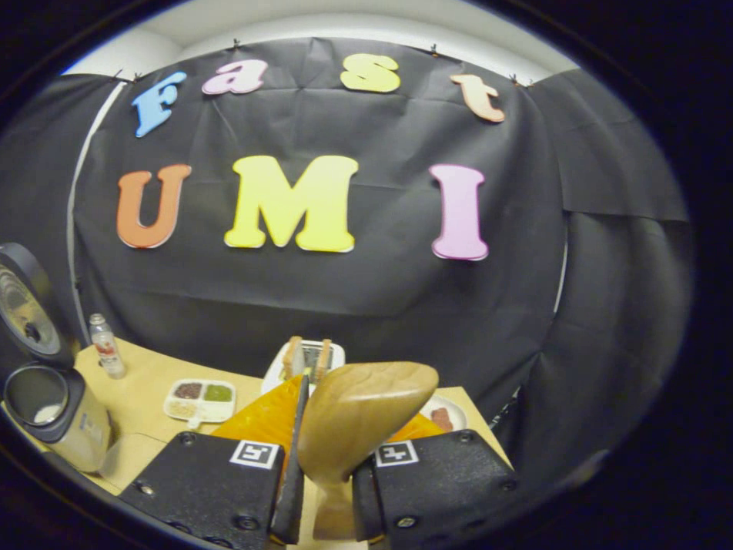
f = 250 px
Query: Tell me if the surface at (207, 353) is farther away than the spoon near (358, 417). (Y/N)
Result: Y
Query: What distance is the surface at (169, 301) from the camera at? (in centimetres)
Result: 57.5 cm
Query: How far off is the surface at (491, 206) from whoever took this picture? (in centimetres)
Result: 66.0 cm
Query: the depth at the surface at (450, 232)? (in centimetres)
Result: 66.1 cm
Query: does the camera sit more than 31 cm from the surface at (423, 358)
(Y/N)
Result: Y
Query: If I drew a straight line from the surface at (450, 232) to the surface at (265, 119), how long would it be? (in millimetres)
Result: 674 mm
